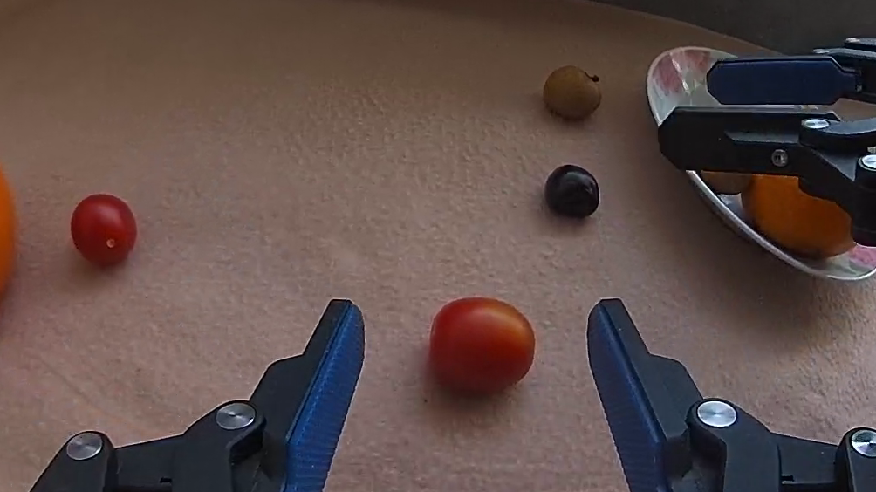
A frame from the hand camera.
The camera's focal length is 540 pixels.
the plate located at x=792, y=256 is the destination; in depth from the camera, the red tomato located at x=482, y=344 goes farther
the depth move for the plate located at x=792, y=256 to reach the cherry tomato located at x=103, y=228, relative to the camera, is closer
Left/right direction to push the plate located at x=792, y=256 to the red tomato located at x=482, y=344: left.
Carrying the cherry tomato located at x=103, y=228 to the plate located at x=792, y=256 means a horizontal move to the right in the frame.
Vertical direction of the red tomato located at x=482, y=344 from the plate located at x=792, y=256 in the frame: down
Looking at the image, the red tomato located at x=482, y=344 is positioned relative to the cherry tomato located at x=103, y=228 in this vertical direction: down.
